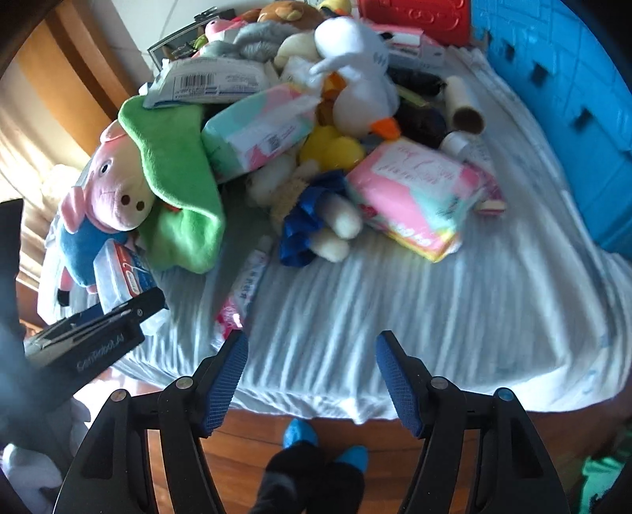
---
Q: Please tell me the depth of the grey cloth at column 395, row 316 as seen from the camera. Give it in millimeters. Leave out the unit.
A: 155
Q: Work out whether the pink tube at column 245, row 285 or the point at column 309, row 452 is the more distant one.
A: point at column 309, row 452
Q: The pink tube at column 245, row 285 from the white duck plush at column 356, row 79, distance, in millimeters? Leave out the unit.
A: 182
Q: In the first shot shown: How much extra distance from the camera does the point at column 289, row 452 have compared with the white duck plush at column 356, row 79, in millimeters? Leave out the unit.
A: 453
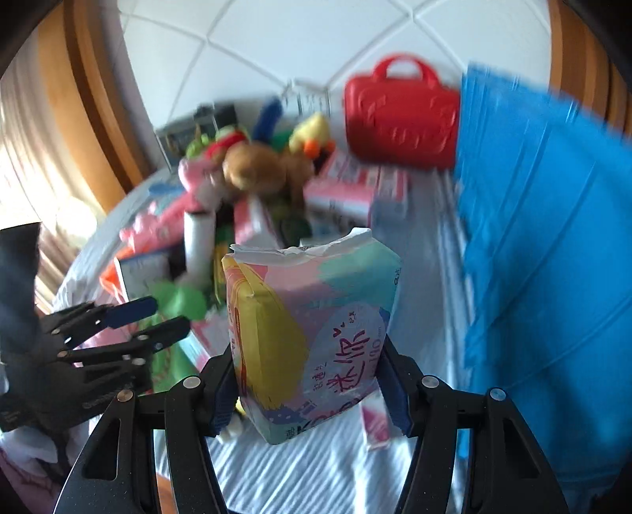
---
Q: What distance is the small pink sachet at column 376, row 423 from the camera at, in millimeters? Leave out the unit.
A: 221
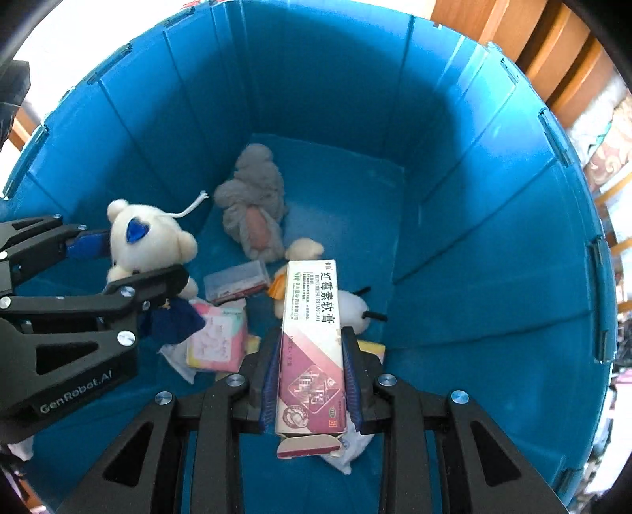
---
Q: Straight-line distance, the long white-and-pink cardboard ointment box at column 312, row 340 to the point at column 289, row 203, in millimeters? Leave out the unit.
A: 306
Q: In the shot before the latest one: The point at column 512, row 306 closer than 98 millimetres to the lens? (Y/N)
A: N.
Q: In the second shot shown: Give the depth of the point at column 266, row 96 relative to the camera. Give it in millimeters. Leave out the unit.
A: 588
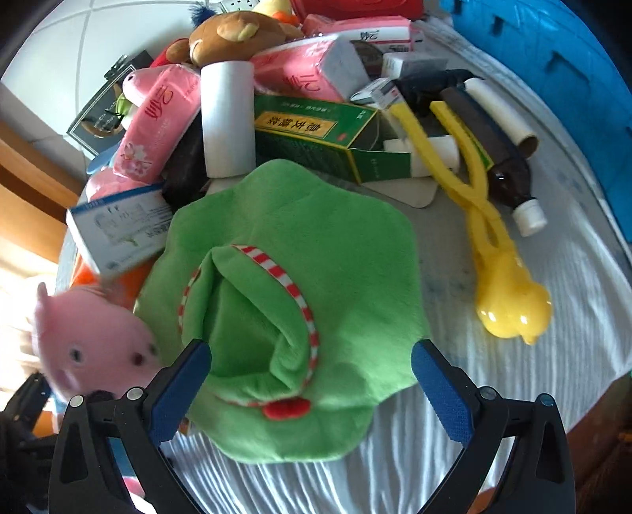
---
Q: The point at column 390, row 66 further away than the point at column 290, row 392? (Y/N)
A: Y.
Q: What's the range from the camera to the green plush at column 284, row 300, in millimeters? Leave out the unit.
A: 114
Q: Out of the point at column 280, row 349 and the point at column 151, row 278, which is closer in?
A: point at column 280, row 349
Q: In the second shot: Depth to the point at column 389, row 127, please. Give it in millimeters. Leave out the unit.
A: 468
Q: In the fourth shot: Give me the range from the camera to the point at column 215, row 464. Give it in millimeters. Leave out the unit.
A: 149
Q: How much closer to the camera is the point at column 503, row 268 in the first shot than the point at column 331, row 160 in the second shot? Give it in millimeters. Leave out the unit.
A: 292
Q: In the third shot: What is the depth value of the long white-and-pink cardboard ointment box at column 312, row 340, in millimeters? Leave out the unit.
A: 98
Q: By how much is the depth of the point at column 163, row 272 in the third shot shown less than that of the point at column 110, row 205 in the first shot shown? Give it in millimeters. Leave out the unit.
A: 34
